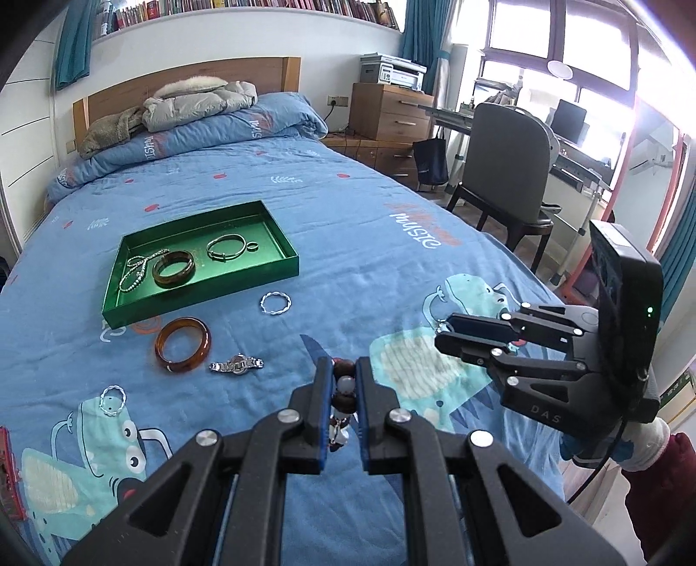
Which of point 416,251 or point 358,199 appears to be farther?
point 358,199

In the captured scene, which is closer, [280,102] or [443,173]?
[280,102]

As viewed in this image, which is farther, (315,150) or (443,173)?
(443,173)

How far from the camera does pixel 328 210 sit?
564 mm

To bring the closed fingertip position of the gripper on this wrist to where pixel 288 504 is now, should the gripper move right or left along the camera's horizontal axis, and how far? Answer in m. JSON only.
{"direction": "left", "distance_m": 0.049}

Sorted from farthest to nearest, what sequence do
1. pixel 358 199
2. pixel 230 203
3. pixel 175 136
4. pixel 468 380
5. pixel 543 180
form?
1. pixel 175 136
2. pixel 543 180
3. pixel 358 199
4. pixel 230 203
5. pixel 468 380

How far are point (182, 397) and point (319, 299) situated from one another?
0.213 m

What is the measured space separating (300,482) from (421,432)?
0.191 meters

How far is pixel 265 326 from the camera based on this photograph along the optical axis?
0.312 meters

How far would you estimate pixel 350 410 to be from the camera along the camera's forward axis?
11.0cm

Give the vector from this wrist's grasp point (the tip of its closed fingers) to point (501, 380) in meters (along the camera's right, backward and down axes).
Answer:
(0.093, -0.001, 0.016)

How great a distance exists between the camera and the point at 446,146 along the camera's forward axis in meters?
1.709

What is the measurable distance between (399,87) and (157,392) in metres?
1.987

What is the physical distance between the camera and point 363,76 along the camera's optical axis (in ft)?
4.921

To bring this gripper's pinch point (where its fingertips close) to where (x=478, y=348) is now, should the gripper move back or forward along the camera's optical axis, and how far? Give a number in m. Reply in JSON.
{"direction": "forward", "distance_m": 0.036}

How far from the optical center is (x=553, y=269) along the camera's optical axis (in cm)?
138.1

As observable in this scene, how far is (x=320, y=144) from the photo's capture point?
3.973 ft

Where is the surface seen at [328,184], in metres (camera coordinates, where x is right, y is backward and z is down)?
(-0.044, -0.697, -0.302)

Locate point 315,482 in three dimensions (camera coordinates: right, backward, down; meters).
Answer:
(-0.026, -0.195, 0.169)

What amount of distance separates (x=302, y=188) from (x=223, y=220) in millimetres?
258

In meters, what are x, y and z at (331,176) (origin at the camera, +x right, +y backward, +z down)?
(-0.040, -0.752, -0.351)

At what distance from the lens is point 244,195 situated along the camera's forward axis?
1.973 feet

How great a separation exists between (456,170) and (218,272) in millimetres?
1968

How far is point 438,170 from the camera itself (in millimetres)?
1640

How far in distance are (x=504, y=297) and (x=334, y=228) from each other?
1.097 ft

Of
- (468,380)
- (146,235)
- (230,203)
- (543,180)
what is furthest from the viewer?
(543,180)

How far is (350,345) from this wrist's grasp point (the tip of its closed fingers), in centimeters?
18.0
